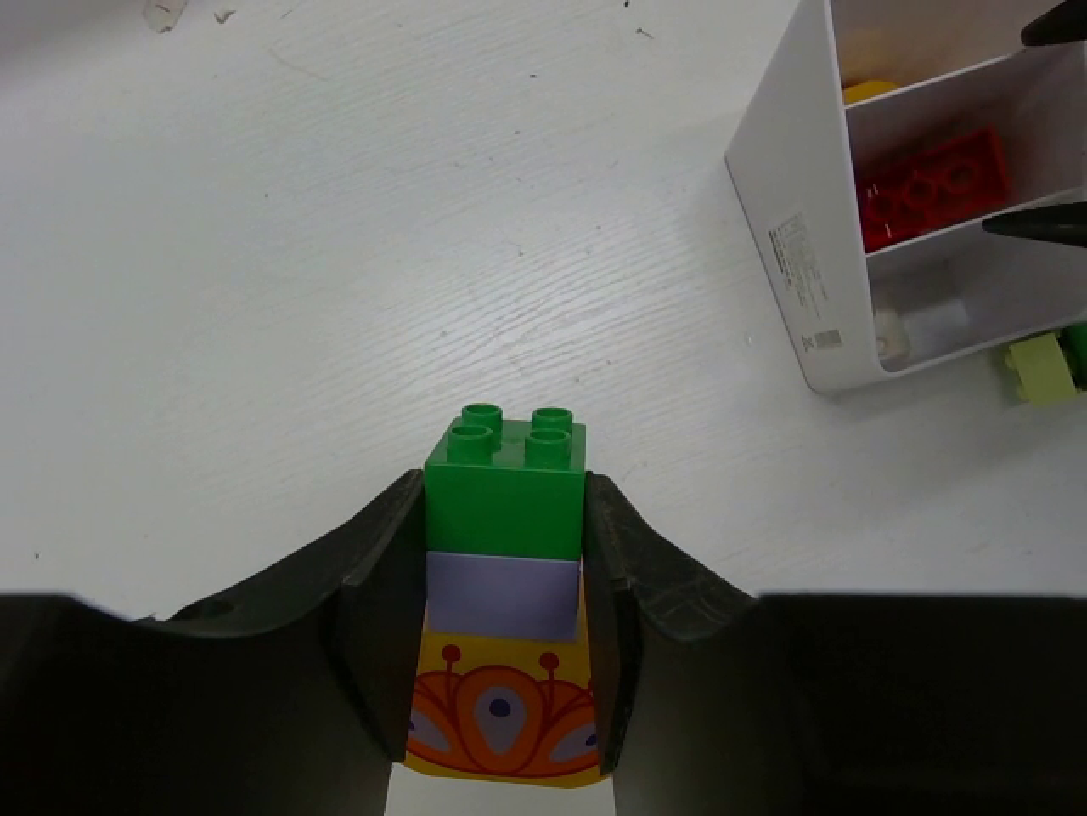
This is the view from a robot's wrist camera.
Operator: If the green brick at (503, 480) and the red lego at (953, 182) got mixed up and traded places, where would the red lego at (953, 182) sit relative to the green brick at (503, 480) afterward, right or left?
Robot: left
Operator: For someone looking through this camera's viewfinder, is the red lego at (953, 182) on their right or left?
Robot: right
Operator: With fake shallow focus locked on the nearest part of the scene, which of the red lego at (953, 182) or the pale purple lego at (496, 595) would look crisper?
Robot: the pale purple lego
